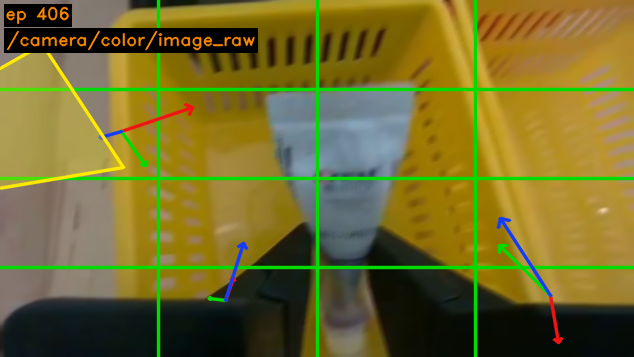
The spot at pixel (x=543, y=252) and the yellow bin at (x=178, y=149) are 12.8 cm apart.
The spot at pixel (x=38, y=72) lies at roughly 15.0 cm from the camera.
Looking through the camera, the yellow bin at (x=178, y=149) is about 12.5 cm away.
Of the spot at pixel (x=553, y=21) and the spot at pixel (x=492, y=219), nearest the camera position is the spot at pixel (x=492, y=219).
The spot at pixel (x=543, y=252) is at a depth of 9.3 cm.
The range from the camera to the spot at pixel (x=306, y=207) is 8.9 cm.
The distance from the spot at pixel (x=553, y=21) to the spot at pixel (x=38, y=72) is 22.9 cm.
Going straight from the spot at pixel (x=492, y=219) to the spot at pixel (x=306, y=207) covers 5.7 cm.
